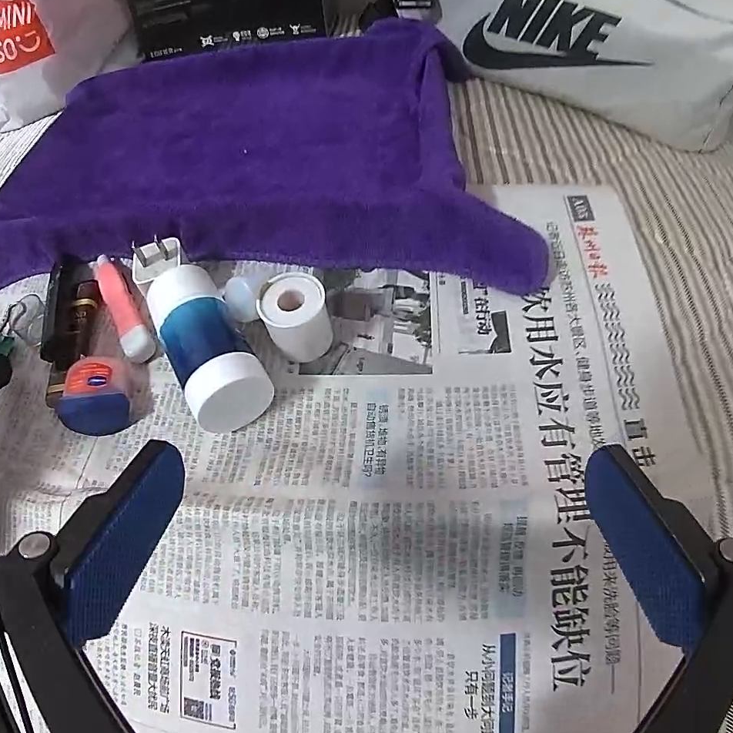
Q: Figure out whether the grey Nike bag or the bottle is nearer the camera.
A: the bottle
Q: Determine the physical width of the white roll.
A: 2.7 cm
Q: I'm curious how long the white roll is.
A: 4.1 cm
